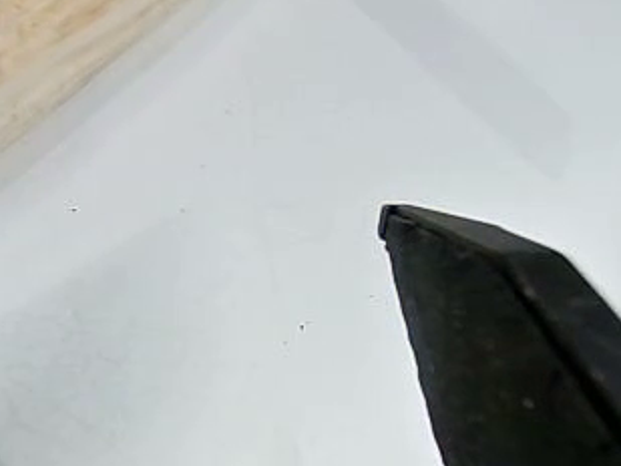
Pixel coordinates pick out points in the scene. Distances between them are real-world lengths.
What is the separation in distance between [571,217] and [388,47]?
0.08 meters

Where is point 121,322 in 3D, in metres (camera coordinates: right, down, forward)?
(-0.040, 0.019, 0.126)

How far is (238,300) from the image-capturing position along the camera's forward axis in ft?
0.47

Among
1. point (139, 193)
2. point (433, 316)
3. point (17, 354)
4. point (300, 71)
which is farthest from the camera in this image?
point (300, 71)

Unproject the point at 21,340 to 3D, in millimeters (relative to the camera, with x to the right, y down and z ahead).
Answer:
(-56, 22, 114)

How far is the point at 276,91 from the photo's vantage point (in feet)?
0.58

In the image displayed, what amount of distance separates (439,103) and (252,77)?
72 mm

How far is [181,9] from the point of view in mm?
170

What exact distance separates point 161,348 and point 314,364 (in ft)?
0.12

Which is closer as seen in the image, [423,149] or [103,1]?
[103,1]

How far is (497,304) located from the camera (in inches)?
2.89

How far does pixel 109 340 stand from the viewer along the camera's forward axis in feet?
0.41

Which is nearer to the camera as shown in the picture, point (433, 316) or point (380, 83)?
point (433, 316)

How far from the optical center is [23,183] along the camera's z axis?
12.5 centimetres

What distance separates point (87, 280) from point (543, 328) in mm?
91

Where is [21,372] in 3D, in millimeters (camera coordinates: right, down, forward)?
(-55, 27, 111)

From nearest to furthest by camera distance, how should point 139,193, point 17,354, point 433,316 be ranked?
point 433,316 < point 17,354 < point 139,193

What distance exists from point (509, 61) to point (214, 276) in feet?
0.53

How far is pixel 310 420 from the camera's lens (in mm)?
141

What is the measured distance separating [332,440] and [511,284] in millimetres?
83

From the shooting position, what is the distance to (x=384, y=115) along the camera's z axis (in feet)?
0.65

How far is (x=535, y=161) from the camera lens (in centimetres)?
22.8
